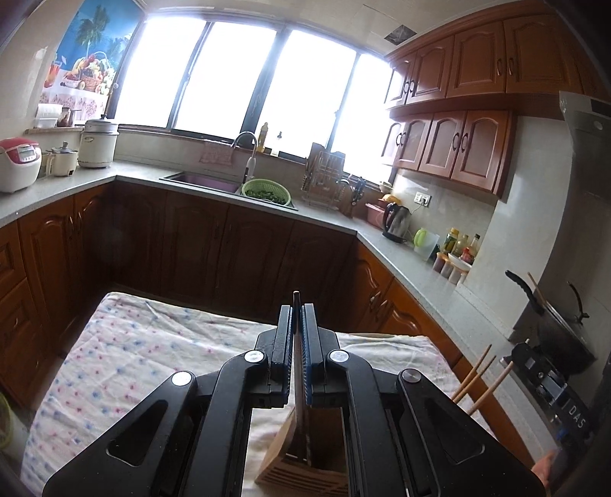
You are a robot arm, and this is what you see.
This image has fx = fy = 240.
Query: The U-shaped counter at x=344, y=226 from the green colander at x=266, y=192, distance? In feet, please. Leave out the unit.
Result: 1.8
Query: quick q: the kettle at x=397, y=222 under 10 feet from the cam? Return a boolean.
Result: true
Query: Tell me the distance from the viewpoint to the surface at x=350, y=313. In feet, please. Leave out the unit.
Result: 3.9
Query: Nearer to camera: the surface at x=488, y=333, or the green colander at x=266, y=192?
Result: surface at x=488, y=333
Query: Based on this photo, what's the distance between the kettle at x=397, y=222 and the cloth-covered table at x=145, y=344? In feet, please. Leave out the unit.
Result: 4.7
